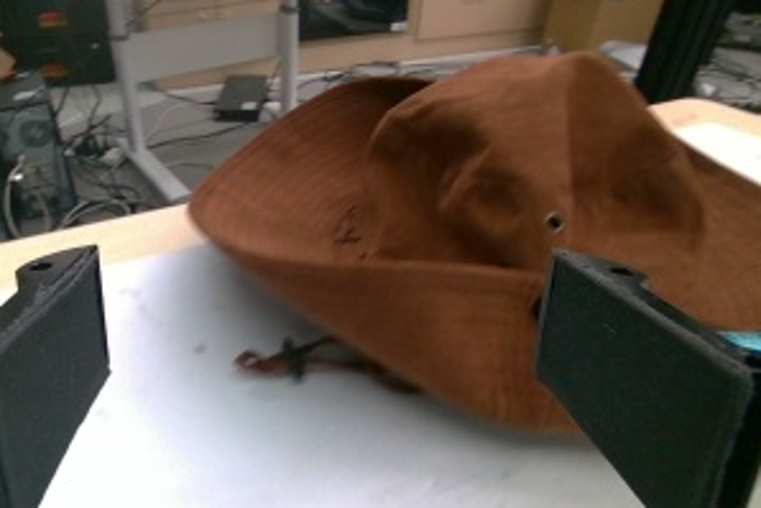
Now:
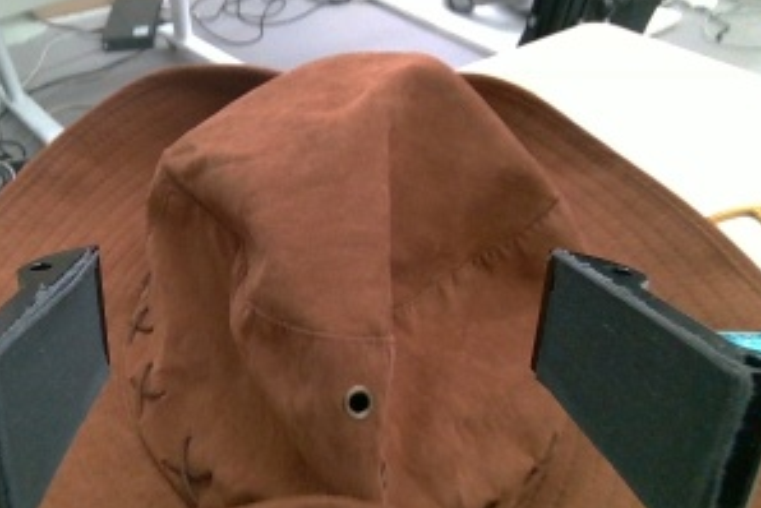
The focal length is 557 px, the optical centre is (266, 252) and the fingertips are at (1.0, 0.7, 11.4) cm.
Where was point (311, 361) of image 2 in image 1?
[522, 199]
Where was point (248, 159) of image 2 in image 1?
[470, 98]
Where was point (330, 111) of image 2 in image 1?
[525, 74]
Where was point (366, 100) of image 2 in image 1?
[550, 68]
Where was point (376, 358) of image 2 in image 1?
[565, 200]
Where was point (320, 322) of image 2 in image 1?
[528, 177]
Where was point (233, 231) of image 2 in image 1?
[451, 147]
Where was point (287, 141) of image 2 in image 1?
[497, 88]
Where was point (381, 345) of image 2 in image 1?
[567, 195]
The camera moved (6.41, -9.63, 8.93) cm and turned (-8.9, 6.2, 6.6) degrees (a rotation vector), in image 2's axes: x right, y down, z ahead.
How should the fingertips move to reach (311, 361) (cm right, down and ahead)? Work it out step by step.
In image 1: (522, 199)
Lens distortion: small
Corrected for the turn = (522, 199) rotated by (8.9, -6.2, -6.6) degrees = (446, 88)
Disparity in y = 88 - 361 = -273 px
Pixels from centre = 88 - 252 = -164 px
Depth = (focal length × move down - pixels from centre × move ahead) / disparity = (557 × (-9.63) - (-164) × 8.93) / (-273) = (-5363.91 - (-1464.52)) / (-273) = -3899.39 / (-273) = 14.3 cm
Right of the camera = (x - centre x) × depth / focal length = (311 - 266) × 14.3 / 557 = 1.2 cm
Down from the camera = (y - centre y) × depth / focal length = (361 - 252) × 14.3 / 557 = 2.8 cm
From the fingertips = (right, down, depth) - fingertips = (1.2, 2.8, 14.3) - (1.0, 0.7, 11.4) = (0.2, 2.1, 2.9) cm
Between the fingers? no
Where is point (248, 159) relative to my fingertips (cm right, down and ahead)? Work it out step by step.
In image 1: (470, 98)
Lens distortion: small
Corrected for the turn = (470, 98) rotated by (8.9, -6.2, -6.6) degrees = (390, -13)
Disparity in y = -13 - 159 = -172 px
Pixels from centre = -13 - 252 = -265 px
Depth = (focal length × move down - pixels from centre × move ahead) / disparity = (557 × (-9.63) - (-265) × 8.93) / (-172) = (-5363.91 - (-2366.45)) / (-172) = -2997.46 / (-172) = 17.4 cm
Right of the camera = (x - centre x) × depth / focal length = (248 - 266) × 17.4 / 557 = -0.6 cm
Down from the camera = (y - centre y) × depth / focal length = (159 - 252) × 17.4 / 557 = -2.9 cm
From the fingertips = (right, down, depth) - fingertips = (-0.6, -2.9, 17.4) - (1.0, 0.7, 11.4) = (-1.6, -3.6, 6.0) cm
Between the fingers? no
